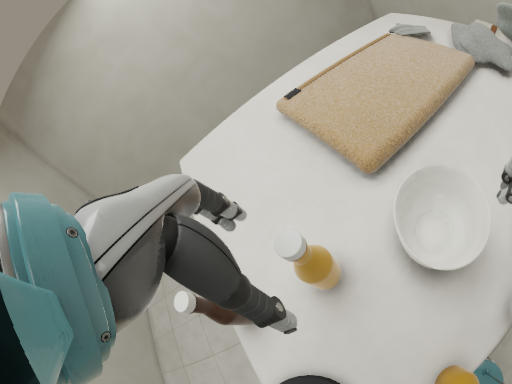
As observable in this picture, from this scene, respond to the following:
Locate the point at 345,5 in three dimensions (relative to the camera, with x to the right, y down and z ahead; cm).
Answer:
(113.3, -236.0, 164.3)

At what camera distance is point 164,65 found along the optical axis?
1474 mm

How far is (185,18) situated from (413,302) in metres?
2.203

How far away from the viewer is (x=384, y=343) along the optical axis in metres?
0.228

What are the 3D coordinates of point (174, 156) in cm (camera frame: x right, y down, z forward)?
(-87.1, -38.0, 204.9)

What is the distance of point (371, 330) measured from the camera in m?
0.254

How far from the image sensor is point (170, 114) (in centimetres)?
177.6

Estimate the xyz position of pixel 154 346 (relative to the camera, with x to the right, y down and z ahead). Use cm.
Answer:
(-86.1, 131.1, 123.8)

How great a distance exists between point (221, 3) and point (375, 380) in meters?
2.385

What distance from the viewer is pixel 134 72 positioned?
138.4 centimetres

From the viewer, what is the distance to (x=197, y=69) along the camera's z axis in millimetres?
1629

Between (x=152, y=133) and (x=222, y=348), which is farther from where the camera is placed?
(x=152, y=133)

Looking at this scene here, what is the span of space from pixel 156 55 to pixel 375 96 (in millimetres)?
1800

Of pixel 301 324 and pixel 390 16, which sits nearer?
pixel 301 324

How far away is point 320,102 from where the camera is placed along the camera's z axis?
0.552 meters

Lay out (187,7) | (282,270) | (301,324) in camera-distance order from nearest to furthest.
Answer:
1. (301,324)
2. (282,270)
3. (187,7)

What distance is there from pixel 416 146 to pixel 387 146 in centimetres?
10.1

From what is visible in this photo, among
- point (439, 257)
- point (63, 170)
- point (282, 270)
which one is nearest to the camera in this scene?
point (439, 257)

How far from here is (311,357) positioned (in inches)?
10.87

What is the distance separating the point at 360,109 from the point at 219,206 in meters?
0.477

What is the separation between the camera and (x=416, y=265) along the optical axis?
269mm

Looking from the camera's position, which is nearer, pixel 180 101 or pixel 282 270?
pixel 282 270

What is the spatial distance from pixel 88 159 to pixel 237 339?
2107mm
